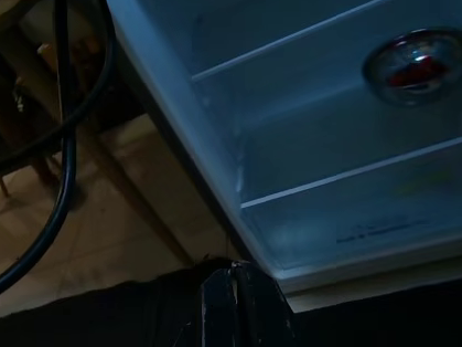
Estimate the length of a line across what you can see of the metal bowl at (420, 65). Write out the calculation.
Real span ≈ 11.9 cm
Edges: (409, 32), (432, 100)
Apparent span = sqrt((432 - 409)^2 + (100 - 32)^2) = 72 px
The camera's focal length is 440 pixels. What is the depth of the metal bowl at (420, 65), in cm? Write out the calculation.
Distance = focal length * real span / apparent span = 440 * 11.9 / 72 = 72.7 cm
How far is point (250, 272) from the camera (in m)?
0.097
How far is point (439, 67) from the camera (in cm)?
70.1
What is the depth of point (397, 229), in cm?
79.1
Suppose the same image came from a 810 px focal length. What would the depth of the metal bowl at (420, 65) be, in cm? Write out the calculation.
Distance = focal length * real span / apparent span = 810 * 11.9 / 72 = 133.9 cm
